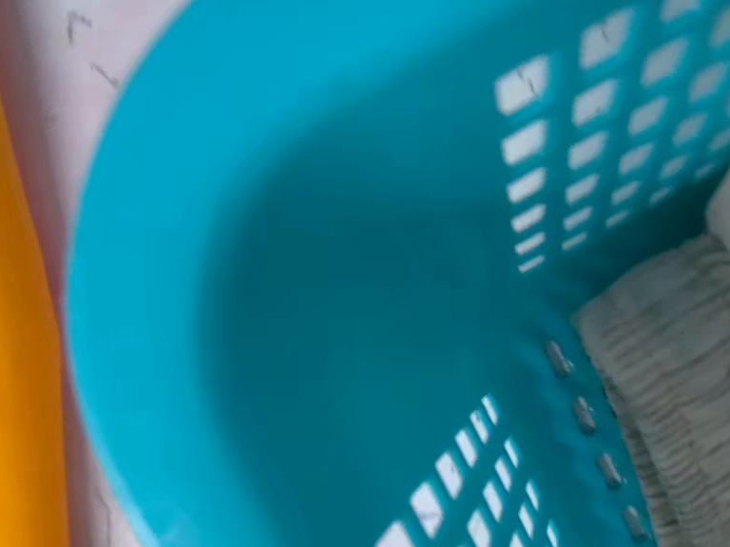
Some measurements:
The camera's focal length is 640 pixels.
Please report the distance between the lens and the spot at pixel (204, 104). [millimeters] It's roughly 63 millimeters from the lens.
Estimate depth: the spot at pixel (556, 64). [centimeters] That's 7.4 centimeters.
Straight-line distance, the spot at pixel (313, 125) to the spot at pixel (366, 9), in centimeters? They're about 1.1 centimeters apart.
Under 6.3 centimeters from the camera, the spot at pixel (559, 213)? Nope.
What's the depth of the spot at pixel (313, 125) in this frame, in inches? It's about 2.6 inches away.
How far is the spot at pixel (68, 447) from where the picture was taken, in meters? The depth is 0.173 meters.
